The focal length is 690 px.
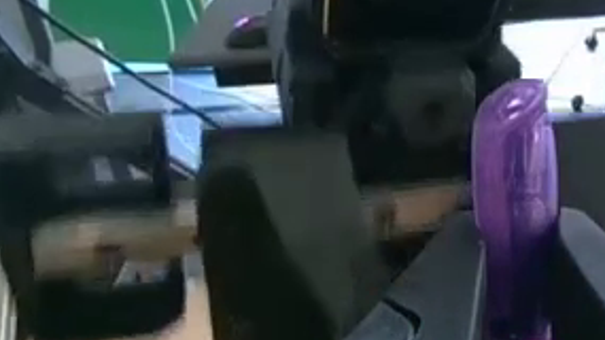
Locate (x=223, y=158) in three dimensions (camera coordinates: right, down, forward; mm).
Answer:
(-14, -2, 139)

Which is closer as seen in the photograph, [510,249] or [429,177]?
[510,249]

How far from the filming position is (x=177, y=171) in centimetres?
16.7

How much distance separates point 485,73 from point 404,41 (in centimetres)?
2.3

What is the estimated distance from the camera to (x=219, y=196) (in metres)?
0.142

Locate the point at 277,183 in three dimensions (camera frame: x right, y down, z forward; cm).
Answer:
(-0.4, 0.3, 13.6)

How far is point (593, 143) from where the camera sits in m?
0.141

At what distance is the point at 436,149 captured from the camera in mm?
169

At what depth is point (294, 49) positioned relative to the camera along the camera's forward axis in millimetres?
174

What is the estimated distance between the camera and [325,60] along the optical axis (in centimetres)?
16.8

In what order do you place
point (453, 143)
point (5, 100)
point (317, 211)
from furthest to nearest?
point (5, 100), point (453, 143), point (317, 211)

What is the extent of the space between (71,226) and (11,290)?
19 millimetres

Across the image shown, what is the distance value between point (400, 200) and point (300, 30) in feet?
0.168

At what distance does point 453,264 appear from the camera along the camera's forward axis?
84 mm

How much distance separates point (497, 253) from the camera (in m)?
0.091

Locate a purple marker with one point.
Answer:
[510,198]

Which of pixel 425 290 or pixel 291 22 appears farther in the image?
pixel 291 22

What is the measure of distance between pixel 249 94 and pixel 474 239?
102.0cm
